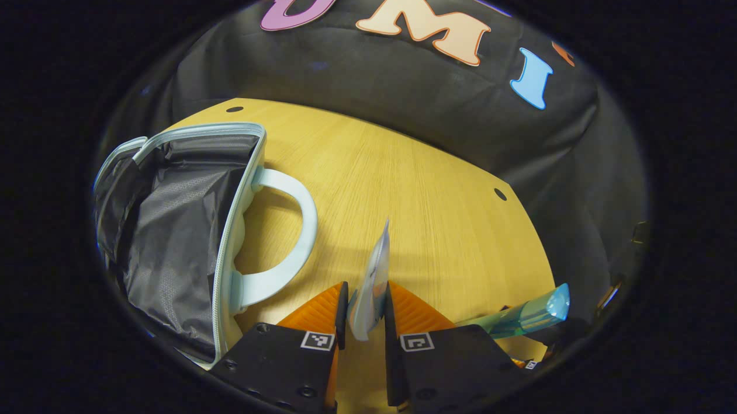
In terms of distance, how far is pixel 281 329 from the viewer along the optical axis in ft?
0.201

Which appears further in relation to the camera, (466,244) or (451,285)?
(466,244)

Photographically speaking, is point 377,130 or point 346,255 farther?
point 377,130

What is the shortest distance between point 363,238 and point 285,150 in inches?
8.71

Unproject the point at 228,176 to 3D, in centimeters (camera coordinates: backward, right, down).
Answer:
(-18.1, -17.2, -4.4)

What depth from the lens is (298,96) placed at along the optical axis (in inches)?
17.54

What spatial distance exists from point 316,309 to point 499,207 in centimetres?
44.6

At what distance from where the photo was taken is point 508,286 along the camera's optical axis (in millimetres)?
203

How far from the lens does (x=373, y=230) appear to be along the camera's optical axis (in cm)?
21.6

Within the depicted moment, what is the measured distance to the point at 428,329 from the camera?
7.1 centimetres

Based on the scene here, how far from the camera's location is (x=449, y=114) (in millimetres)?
425

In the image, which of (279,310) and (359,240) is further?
(359,240)

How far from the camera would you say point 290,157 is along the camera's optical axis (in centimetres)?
27.7

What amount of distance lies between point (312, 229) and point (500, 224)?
35.9 cm

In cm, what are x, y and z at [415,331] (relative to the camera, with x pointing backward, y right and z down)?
(-7.0, 2.3, 6.9)

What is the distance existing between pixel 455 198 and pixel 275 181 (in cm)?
30.2

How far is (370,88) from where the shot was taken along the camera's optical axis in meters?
0.407

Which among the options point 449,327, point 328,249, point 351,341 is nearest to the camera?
point 449,327

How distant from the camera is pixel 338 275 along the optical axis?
0.162 metres

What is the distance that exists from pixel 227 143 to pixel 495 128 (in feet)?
2.080

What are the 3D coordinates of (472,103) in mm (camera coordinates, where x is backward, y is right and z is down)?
(-380, 284, -324)

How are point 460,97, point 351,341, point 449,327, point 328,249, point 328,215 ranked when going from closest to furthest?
point 449,327 → point 351,341 → point 328,249 → point 328,215 → point 460,97

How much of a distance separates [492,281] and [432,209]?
6.26 inches
